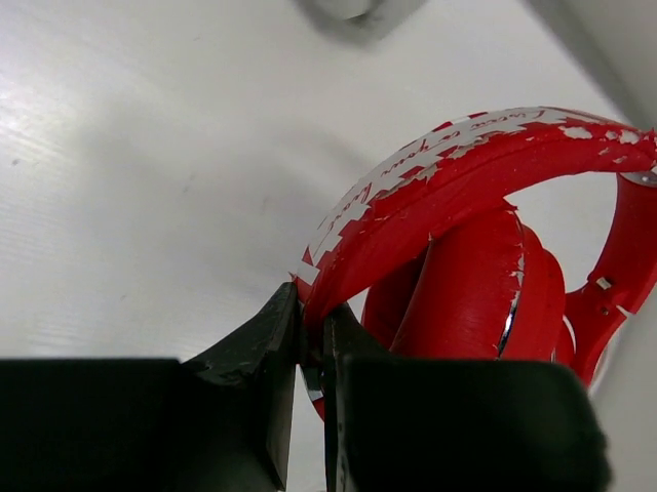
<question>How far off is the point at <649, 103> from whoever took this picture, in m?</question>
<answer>0.603 metres</answer>
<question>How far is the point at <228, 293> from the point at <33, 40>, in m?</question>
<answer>0.223 metres</answer>
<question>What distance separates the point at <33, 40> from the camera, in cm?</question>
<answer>25.4 centimetres</answer>
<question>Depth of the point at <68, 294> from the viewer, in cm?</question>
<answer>29.5 centimetres</answer>
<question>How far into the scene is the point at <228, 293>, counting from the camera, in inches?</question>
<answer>14.0 inches</answer>
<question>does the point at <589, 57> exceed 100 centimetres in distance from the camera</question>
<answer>No</answer>
